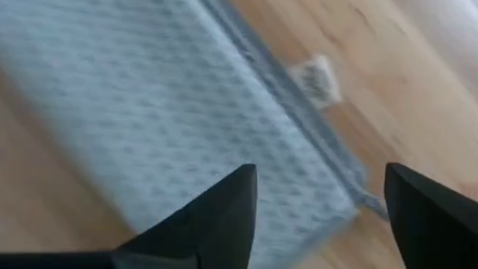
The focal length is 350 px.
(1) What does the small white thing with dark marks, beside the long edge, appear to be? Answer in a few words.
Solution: A small label or tag
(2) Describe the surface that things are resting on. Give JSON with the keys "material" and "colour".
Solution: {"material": "wood or wood-look", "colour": "light brown"}
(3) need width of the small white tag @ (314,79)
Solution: approximately 2.0 centimetres
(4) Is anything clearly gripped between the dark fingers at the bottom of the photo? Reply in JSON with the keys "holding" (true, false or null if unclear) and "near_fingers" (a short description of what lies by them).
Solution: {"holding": null, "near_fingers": "grey-blue fabric"}
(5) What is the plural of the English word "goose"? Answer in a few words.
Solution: Geese
